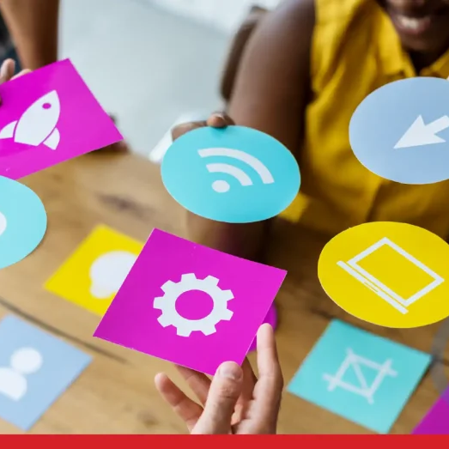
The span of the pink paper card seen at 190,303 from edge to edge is 0.146 metres.
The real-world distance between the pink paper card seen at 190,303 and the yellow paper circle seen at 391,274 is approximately 0.178 metres.
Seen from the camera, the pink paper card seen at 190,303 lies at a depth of 0.959 metres.
